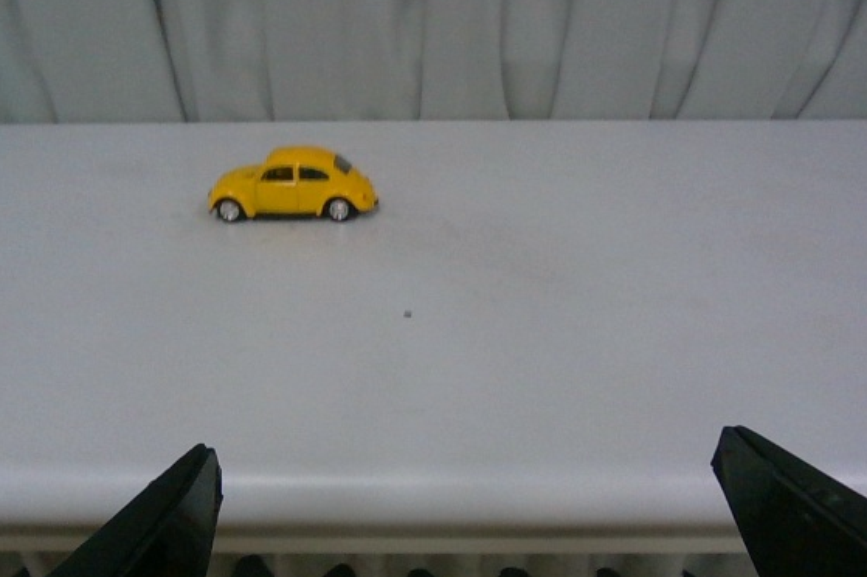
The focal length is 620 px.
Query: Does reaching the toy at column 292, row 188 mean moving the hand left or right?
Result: left
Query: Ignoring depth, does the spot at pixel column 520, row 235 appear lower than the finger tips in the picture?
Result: no
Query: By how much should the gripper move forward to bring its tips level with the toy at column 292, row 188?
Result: about 37.6 cm
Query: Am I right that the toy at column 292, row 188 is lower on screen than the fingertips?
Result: no
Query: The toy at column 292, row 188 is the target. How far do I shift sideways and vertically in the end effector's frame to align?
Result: left: 8.4 cm; down: 8.5 cm
